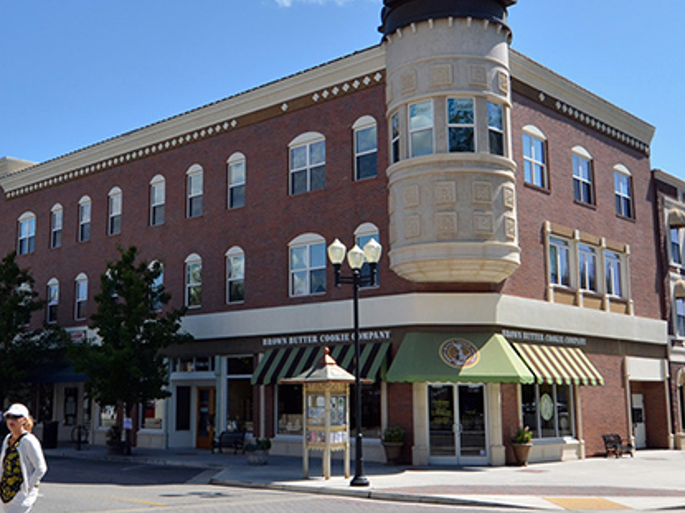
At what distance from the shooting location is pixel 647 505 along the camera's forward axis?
15.3 metres

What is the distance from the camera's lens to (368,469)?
73.8 ft

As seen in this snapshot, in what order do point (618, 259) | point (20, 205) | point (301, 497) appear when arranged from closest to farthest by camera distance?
1. point (301, 497)
2. point (618, 259)
3. point (20, 205)

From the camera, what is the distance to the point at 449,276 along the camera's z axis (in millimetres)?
23524

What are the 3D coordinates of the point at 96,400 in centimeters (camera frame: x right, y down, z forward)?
(-846, 493, 2767)

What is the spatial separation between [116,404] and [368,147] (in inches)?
489

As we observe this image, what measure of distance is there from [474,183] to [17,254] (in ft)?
82.8

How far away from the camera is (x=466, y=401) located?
78.1 feet

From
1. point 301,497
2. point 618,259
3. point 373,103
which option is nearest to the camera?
point 301,497

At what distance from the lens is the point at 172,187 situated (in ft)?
106

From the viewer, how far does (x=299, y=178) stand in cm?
2791

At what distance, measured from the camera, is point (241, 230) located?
29.3 meters

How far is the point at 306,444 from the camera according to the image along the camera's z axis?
66.0 ft

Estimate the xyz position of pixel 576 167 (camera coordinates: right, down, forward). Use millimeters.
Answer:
(8331, -3167, 29508)

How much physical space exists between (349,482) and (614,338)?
47.1 ft

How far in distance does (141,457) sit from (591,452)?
1494 cm

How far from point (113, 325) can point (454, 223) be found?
12231mm

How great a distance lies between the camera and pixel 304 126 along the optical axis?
28.0m

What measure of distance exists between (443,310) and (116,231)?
55.0 ft

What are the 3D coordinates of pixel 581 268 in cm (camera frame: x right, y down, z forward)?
(832, 41, 2877)

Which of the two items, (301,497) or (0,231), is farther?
(0,231)

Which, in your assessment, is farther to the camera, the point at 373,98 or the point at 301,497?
the point at 373,98

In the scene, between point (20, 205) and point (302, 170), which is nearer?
point (302, 170)
